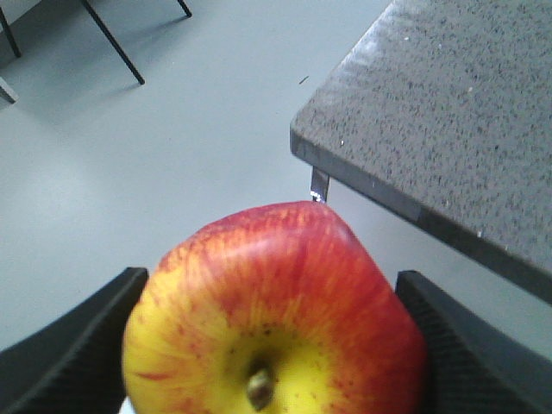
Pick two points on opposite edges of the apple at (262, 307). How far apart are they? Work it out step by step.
Real size ≈ 5.9 cm
Edge pixels: (134, 307), (403, 307)
Size in the image = 403 - 134 = 269 px
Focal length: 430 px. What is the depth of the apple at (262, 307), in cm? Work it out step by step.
Distance = focal length · real size / size in the image = 430 · 5.9 / 269 = 9.4 cm
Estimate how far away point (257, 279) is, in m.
0.09
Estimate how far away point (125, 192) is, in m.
1.30
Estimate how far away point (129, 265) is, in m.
1.20
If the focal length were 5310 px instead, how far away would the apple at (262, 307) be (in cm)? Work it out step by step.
Distance = focal length · real size / size in the image = 5310 · 5.9 / 269 = 116.5 cm
